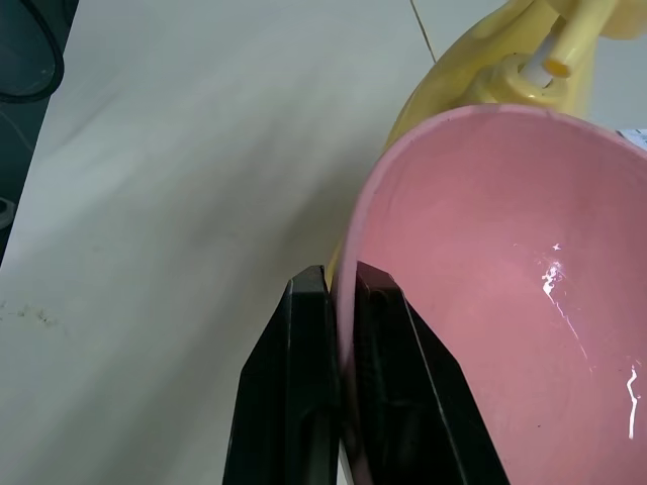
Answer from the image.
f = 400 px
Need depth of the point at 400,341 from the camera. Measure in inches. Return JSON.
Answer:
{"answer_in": 2.6}
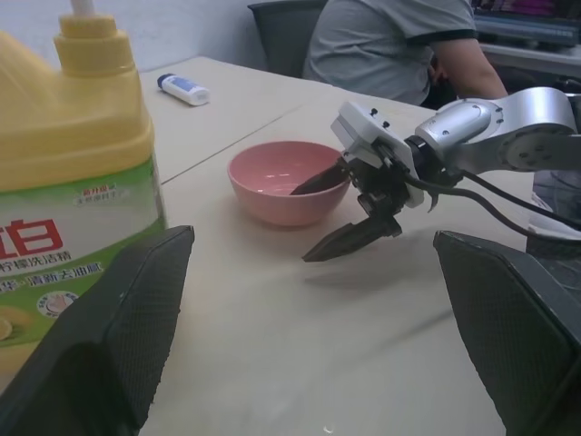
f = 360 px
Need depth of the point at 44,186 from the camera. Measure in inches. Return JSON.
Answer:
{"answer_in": 6.0}
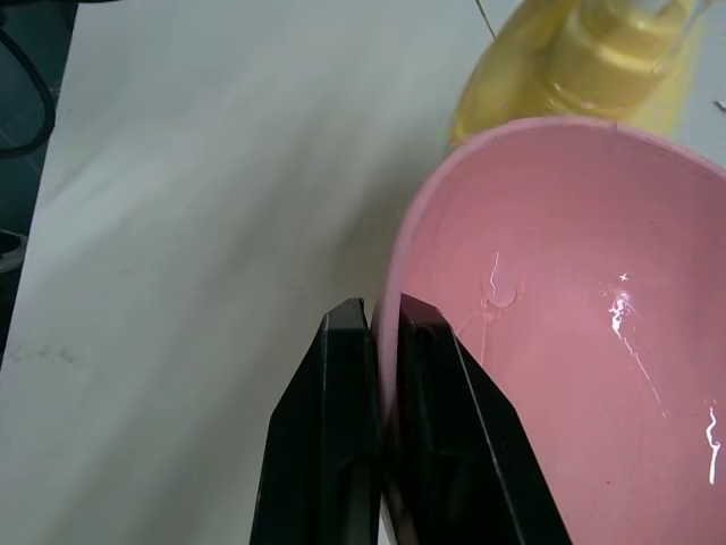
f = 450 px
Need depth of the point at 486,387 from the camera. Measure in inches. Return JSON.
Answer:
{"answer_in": 2.6}
